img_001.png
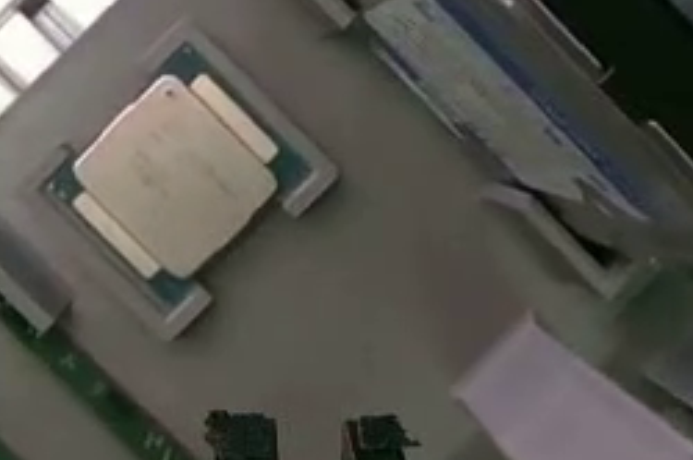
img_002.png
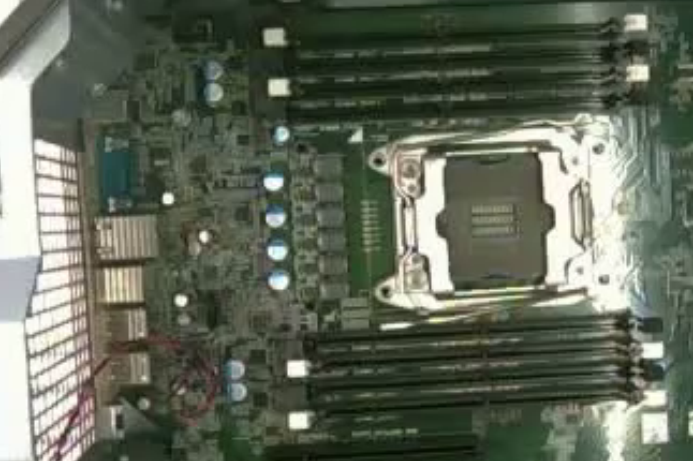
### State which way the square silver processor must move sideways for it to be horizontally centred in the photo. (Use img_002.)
left

